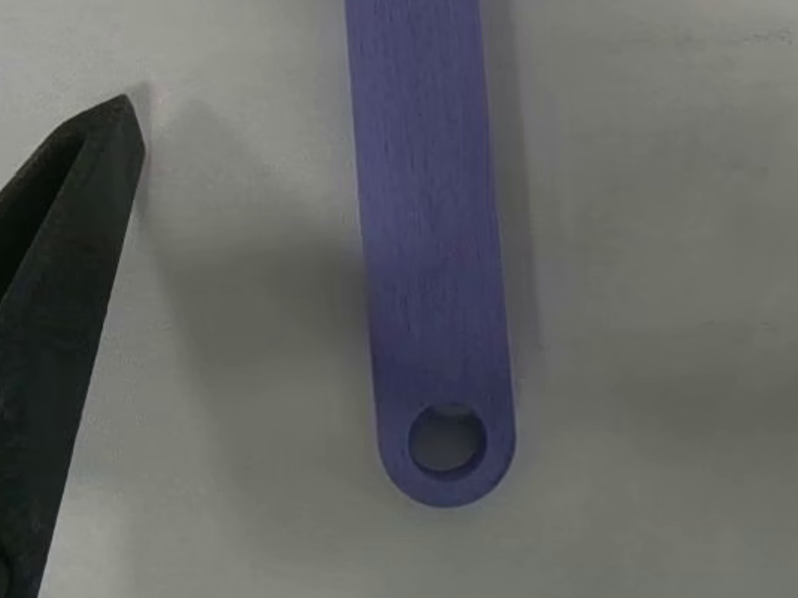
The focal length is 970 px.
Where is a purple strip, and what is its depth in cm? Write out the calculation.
Position in the image: (415, 32)
Edges: (358, 179), (490, 169)
Span in the image = √((490 - 358)² + (179 - 169)²) = 132 px
Real span ≈ 1.7 cm
Distance = focal length · real span / span in the image = 970 · 1.7 / 132 = 12.5 cm
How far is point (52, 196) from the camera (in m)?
0.10
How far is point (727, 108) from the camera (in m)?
0.14
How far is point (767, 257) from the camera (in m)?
0.14
